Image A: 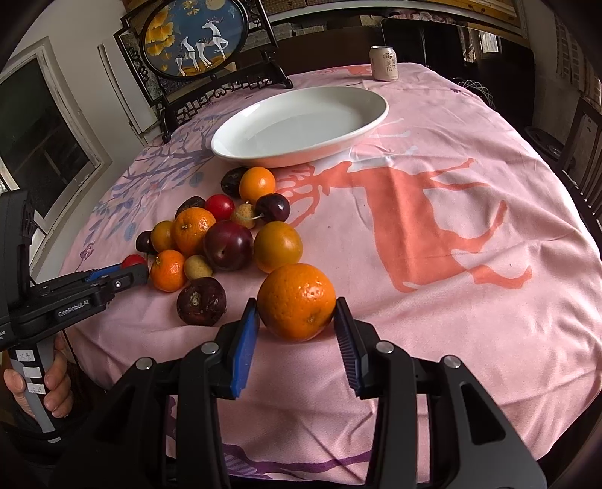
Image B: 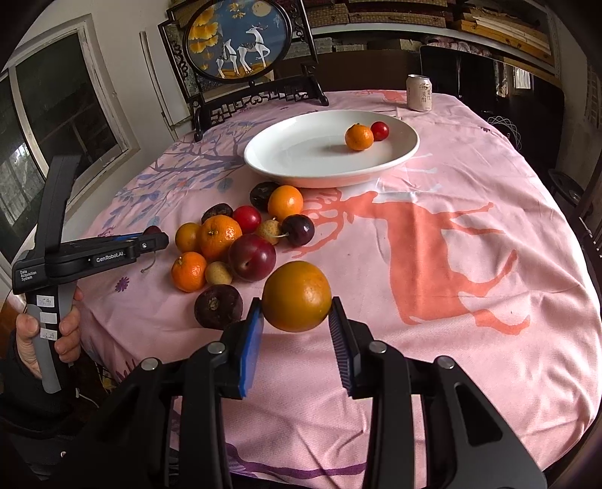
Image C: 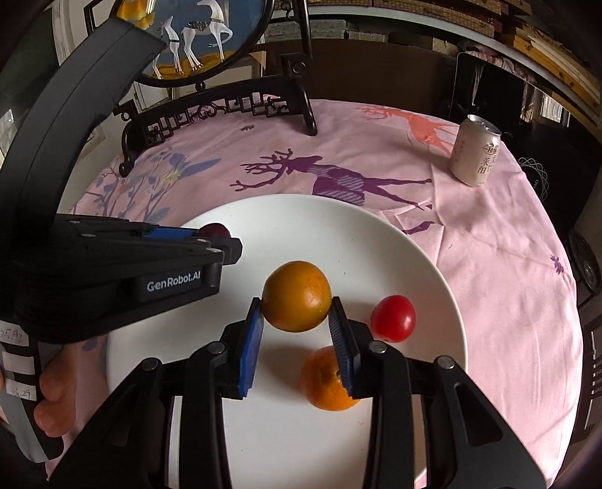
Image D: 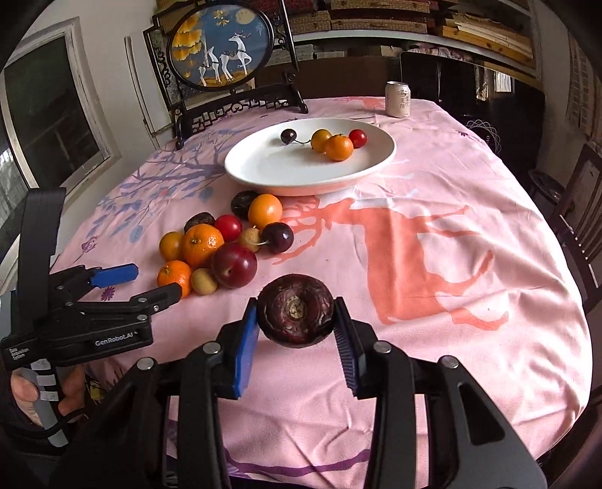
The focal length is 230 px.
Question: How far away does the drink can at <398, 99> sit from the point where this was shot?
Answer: It's 0.43 m away.

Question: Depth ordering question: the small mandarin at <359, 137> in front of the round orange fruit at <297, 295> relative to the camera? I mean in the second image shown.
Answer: no

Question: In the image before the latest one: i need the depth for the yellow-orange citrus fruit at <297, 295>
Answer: 0.11 m from the camera.

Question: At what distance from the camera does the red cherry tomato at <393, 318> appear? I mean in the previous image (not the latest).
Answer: Looks like 0.13 m.

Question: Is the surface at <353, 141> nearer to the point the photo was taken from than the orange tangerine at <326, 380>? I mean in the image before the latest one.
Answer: no

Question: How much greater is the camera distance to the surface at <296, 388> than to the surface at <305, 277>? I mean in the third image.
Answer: About 0.02 m further away.

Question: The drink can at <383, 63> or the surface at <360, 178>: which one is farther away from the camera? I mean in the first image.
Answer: The more distant is the drink can at <383, 63>.

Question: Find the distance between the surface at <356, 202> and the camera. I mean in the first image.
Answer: I'd estimate 0.20 m.

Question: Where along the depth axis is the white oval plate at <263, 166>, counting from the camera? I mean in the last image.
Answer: Maybe 0.34 m.

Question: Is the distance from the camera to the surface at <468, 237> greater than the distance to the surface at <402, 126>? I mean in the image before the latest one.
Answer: no

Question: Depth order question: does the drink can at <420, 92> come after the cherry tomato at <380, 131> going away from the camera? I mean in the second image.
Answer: yes

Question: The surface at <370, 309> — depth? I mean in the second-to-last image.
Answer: Looks like 0.16 m.

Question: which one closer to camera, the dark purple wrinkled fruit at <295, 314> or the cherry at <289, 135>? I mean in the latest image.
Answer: Closer: the dark purple wrinkled fruit

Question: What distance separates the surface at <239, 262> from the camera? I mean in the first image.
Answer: It's roughly 0.17 m from the lens.

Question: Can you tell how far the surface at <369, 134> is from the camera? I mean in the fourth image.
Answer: It's about 0.34 m away.

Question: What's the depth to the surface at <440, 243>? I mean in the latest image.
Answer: 0.19 m from the camera.

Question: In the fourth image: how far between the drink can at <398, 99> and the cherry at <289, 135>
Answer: Approximately 0.30 m.

